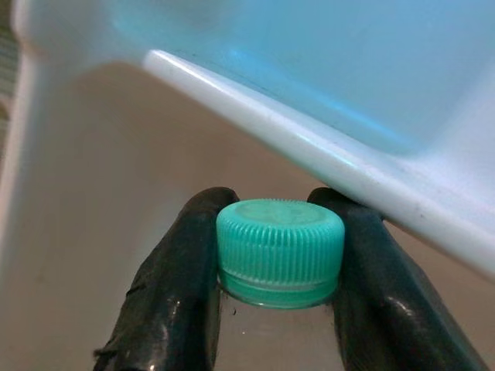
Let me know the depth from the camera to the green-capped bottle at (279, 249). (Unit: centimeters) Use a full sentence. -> The camera is separated from the green-capped bottle at (279, 249) by 6.2 cm.
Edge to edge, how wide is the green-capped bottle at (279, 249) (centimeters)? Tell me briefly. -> Edge to edge, the green-capped bottle at (279, 249) spans 2.7 cm.
